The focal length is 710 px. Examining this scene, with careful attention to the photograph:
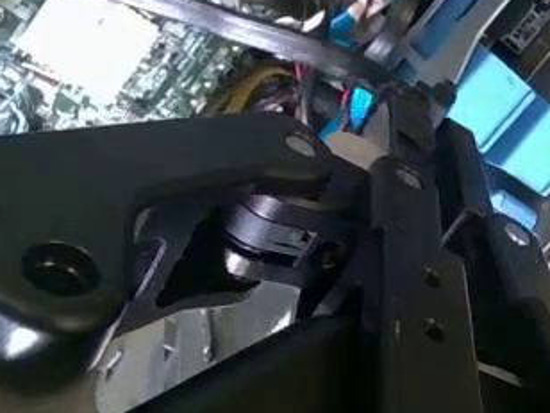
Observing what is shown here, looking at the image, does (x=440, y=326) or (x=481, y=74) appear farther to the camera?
(x=481, y=74)

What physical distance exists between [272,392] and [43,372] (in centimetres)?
2.2

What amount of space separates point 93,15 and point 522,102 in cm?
18.9

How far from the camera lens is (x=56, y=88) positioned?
33.1cm

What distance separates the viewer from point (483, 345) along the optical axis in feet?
0.343

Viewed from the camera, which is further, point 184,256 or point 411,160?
point 411,160

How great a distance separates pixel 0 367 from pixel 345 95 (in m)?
0.207

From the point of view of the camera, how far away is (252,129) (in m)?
0.110

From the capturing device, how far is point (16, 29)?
317mm

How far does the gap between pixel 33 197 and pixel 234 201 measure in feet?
0.100

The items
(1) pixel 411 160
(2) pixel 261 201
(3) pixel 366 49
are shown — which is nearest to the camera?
(2) pixel 261 201

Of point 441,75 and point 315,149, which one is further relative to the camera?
point 441,75

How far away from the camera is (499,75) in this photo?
207mm

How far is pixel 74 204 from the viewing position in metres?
0.081

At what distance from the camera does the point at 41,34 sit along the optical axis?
1.024 feet

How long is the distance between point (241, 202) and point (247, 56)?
23.8cm

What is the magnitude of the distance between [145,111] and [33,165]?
264mm

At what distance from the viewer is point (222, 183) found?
0.318 feet

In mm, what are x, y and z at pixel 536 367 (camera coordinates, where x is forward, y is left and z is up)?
(87, -33, -21)

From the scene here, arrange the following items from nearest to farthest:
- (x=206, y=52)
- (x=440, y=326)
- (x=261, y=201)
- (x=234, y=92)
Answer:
(x=440, y=326) < (x=261, y=201) < (x=234, y=92) < (x=206, y=52)

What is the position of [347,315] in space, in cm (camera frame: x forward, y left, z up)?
(9.4, -1.0, -1.4)

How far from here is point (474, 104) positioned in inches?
8.30

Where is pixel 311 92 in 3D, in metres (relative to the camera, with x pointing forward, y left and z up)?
(0.266, -0.014, 0.043)
